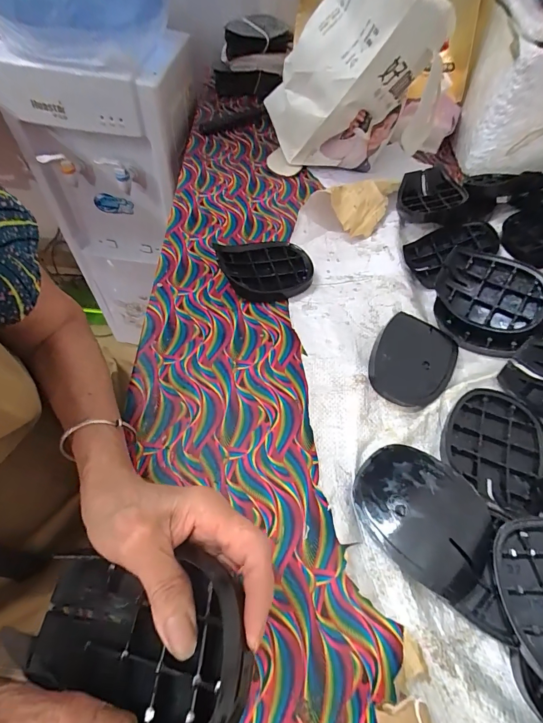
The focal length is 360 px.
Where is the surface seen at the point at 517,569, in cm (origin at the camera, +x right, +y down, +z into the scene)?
(19.5, 16.5, 28.2)

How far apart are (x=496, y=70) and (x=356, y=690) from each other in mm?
909

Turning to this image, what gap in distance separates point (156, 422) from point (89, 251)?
707 mm

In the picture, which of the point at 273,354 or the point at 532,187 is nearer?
the point at 273,354

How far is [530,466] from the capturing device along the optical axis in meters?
0.343

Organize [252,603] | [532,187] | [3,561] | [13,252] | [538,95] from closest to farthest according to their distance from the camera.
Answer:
[252,603], [13,252], [3,561], [532,187], [538,95]

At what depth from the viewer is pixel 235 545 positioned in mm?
205

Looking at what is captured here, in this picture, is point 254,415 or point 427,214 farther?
point 427,214

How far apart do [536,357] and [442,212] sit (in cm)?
24.8

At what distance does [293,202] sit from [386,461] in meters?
0.426

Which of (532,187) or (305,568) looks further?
(532,187)

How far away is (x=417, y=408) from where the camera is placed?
1.273ft

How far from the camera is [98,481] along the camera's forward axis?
0.233 metres

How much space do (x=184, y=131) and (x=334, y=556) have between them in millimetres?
758

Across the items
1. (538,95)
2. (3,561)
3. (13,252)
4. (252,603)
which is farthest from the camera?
(538,95)

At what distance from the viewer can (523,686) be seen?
0.886ft

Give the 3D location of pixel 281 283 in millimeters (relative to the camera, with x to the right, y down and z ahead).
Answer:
(13, -99, 451)

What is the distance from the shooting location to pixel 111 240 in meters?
0.866

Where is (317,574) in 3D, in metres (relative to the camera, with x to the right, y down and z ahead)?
(0.039, 0.179, 0.299)

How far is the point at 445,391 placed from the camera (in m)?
0.391

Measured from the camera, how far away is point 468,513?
289mm

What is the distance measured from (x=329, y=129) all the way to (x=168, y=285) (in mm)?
365

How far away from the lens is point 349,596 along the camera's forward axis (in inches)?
11.47
